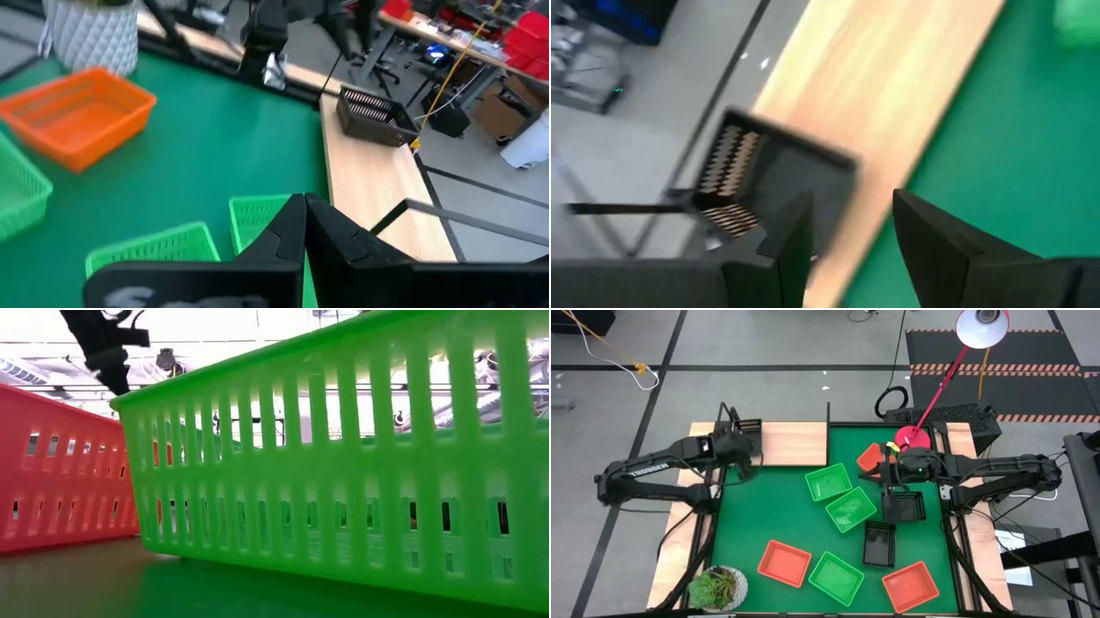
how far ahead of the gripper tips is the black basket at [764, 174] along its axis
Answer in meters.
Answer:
0.184
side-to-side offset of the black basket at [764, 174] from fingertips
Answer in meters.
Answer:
left by 0.080
